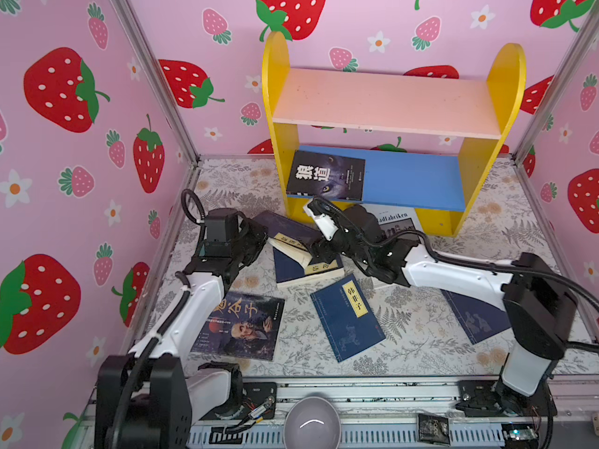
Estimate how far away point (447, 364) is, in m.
0.806
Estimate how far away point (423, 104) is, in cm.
78.2
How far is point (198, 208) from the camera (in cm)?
65.9
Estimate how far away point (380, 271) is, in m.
0.638
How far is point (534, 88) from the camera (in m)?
1.075
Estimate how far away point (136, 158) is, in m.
0.940
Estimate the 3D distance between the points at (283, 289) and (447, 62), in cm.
80.2
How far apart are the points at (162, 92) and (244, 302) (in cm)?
67.0
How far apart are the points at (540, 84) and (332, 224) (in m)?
0.833
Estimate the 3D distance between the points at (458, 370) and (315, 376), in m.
0.333
